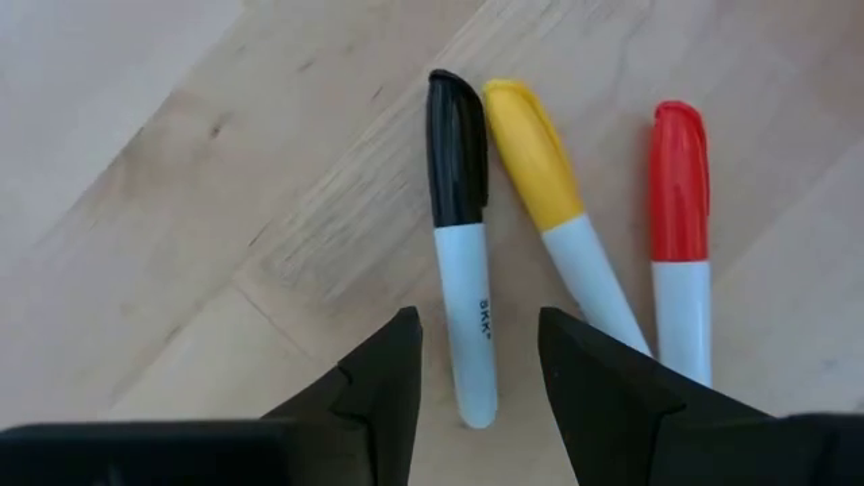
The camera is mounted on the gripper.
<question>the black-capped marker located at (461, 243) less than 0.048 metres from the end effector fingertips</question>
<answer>Yep.</answer>
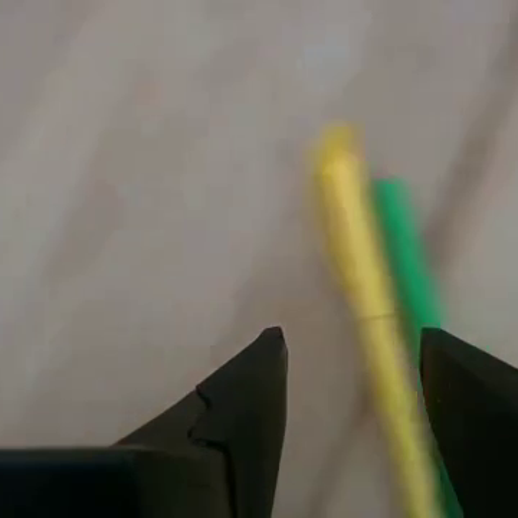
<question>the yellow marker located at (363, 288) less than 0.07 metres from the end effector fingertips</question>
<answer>Yep.</answer>
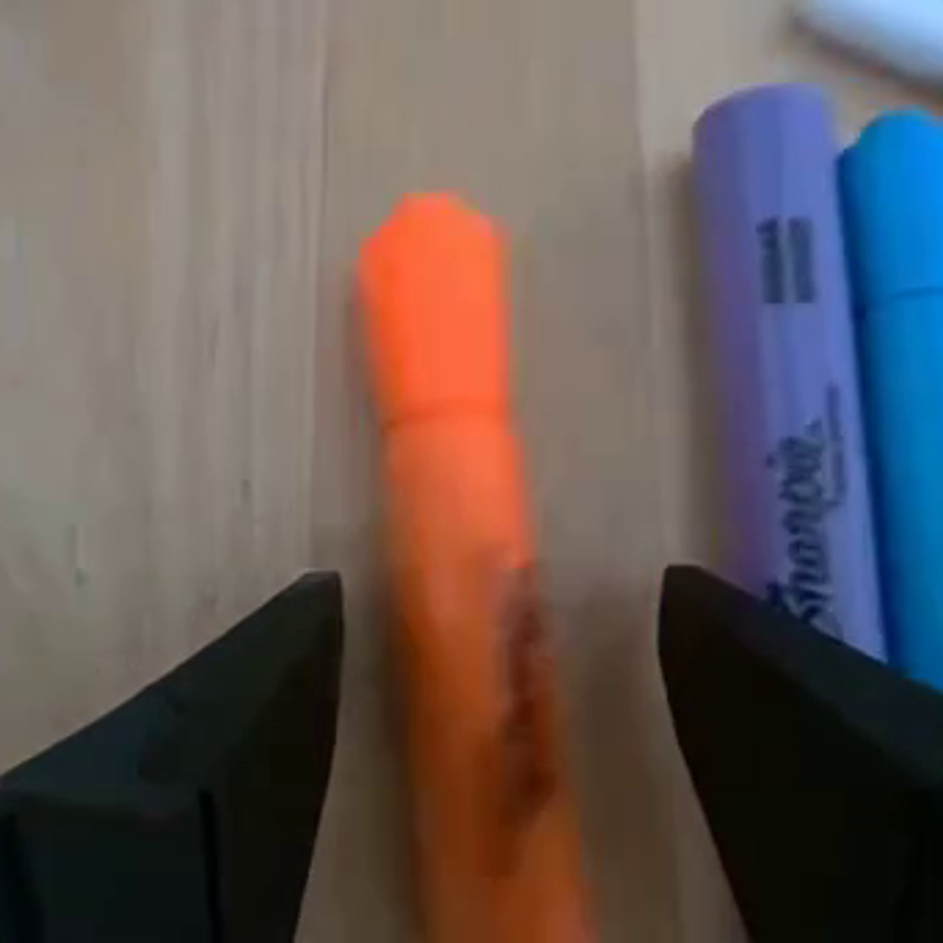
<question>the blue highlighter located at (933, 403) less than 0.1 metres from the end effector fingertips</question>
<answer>Yep.</answer>
